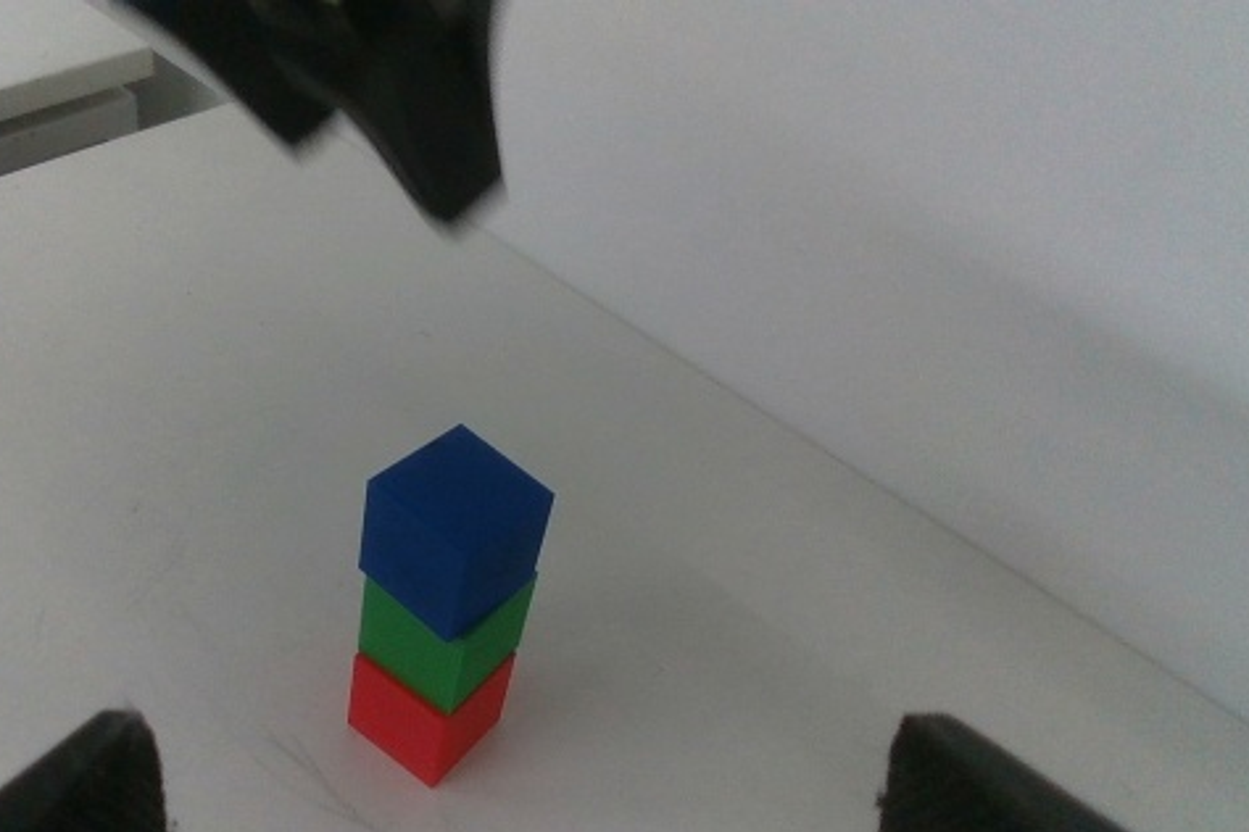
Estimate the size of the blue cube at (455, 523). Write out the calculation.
Actual span: about 6.9 cm
Endpoints: (395, 595), (509, 461)
Span in the image = sqrt((509 - 395)^2 + (595 - 461)^2) = 176 px
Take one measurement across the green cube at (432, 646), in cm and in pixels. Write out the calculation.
Actual span: about 6.4 cm
Endpoints: (359, 646), (515, 646)
Span in the image = 515 - 359 = 156 px
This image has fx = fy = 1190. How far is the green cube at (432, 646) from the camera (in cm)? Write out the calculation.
Distance from the camera = focal length * actual span / span in the image = 1190 * 6.4 / 156 = 48.8 cm
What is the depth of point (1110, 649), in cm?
64.9
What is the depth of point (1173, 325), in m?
0.556
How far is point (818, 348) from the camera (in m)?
0.696
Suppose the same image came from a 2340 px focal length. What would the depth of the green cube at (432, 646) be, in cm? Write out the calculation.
Distance from the camera = focal length * actual span / span in the image = 2340 * 6.4 / 156 = 96.0 cm
